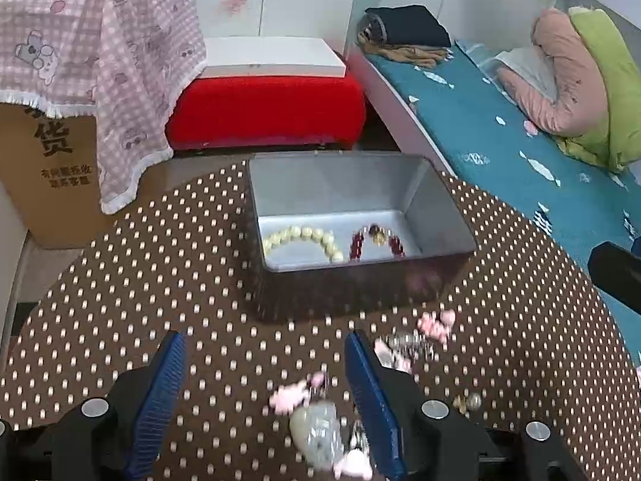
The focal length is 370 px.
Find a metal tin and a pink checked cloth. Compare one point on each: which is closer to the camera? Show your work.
Metal tin: at (340, 193), depth ≈ 29.1 cm
Pink checked cloth: at (93, 29), depth ≈ 56.8 cm
Comparison: 29.1 < 56.8
Closer to the camera: metal tin
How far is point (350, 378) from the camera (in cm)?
11.0
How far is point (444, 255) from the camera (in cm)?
21.0
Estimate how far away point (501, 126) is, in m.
1.03
